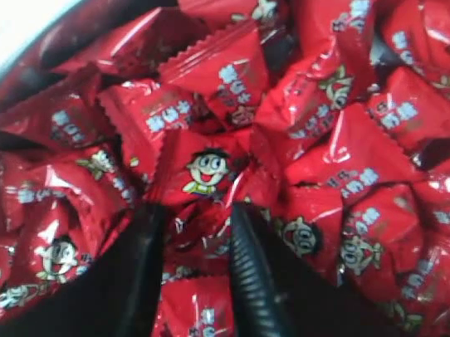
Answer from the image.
- lateral offset of the red candy at (x=128, y=52) from the gripper fingers?
- Left by 0.8in
- By how much should the gripper move forward to bring its tips level with the red candy at (x=128, y=52)?
- About 0.6in
